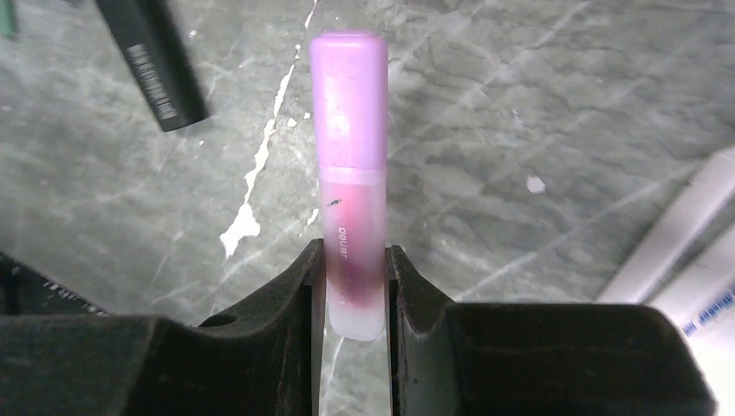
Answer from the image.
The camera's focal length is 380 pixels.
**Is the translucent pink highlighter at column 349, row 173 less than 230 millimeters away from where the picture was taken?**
Yep

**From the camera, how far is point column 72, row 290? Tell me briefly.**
About 264 millimeters from the camera.

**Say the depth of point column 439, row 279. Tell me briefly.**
189 millimeters, roughly.

